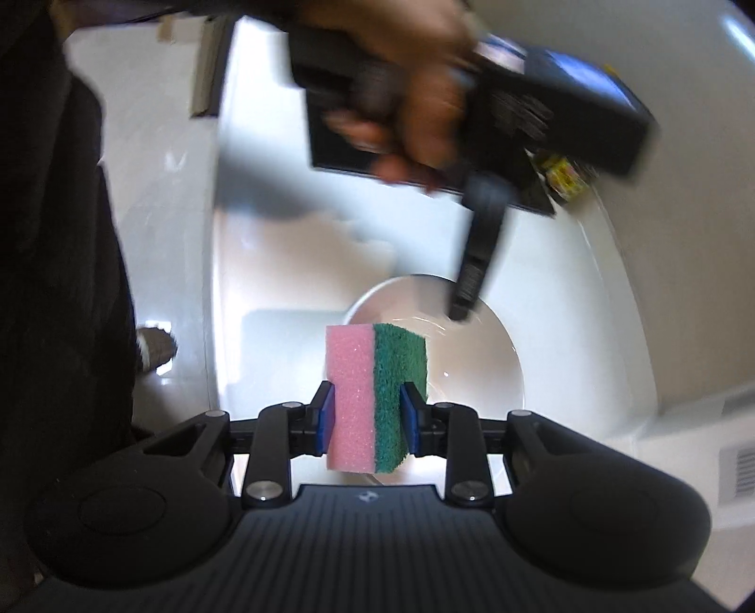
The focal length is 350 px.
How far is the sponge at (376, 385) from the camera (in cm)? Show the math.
Real size ≈ 5.6 cm
Edges: (376, 324), (376, 472)
Size in the image = 472 - 324 = 148 px
Distance = focal length · real size / size in the image = 350 · 5.6 / 148 = 13.2 cm
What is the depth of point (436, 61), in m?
0.105
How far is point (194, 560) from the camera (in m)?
0.037
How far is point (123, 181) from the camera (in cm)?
95.2
